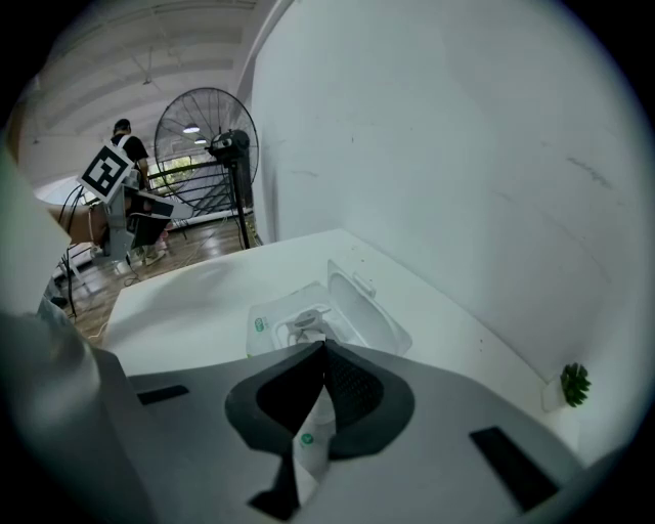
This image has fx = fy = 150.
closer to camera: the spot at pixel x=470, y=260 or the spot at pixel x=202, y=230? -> the spot at pixel x=470, y=260
